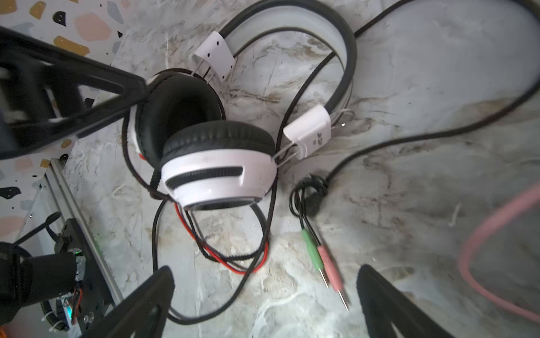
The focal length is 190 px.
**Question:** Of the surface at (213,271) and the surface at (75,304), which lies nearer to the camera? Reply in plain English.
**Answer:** In this photo, of the surface at (213,271) and the surface at (75,304), the one closer to the camera is the surface at (213,271).

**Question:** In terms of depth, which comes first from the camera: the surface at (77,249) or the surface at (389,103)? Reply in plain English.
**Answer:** Of the surface at (389,103) and the surface at (77,249), the one nearer the lens is the surface at (389,103).

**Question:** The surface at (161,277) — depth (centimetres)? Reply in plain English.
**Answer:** From the viewpoint of this photo, the surface at (161,277) is 8.5 cm away.

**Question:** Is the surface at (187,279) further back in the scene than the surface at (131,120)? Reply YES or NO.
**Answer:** YES

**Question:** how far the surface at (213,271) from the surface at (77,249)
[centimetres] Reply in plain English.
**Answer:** The direct distance between the surface at (213,271) and the surface at (77,249) works out to 28.7 cm.

